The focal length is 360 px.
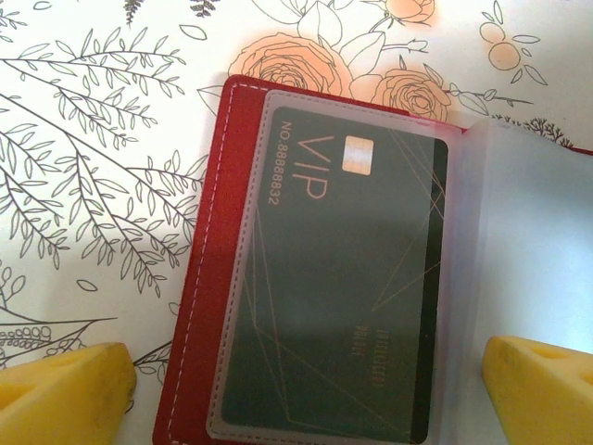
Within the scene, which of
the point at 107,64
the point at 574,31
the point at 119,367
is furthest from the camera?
the point at 574,31

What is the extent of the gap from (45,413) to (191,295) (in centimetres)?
3.7

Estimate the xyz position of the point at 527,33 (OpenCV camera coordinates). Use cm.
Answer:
(8.5, -7.1, 13.3)

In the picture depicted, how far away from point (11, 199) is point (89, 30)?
57 mm

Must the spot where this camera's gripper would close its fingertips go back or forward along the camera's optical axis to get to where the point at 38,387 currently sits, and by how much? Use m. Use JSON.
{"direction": "back", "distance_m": 0.027}

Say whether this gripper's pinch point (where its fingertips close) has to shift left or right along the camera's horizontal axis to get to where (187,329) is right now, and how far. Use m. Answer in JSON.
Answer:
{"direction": "left", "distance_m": 0.030}

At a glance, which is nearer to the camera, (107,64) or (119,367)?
(119,367)

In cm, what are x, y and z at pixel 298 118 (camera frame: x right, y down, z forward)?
(0.0, -3.0, 10.5)

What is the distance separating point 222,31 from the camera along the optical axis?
11.8cm

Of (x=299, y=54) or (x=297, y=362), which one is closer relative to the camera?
(x=297, y=362)

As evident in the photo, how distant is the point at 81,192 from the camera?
0.336ft

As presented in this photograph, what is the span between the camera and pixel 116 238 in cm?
10.1

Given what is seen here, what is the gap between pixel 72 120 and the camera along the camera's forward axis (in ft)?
0.348

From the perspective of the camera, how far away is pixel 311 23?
0.122m

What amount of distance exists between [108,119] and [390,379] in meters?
0.109

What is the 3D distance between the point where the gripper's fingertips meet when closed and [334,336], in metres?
0.009

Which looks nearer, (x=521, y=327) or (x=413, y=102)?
(x=521, y=327)

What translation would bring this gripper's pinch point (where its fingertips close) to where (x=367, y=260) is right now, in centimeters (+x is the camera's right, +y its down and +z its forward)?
(1.7, -2.4, 0.6)

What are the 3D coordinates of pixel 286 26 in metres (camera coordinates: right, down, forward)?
(-0.004, -0.066, 0.121)

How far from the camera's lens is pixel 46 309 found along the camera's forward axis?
0.096 meters

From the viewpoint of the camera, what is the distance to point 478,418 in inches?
3.66

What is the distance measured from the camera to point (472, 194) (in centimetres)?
10.5

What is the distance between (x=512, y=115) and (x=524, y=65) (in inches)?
0.85

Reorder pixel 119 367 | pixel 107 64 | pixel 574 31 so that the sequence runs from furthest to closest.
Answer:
pixel 574 31
pixel 107 64
pixel 119 367

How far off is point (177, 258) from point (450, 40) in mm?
120

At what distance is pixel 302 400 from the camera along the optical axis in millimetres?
90

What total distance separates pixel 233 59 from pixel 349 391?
0.344 ft
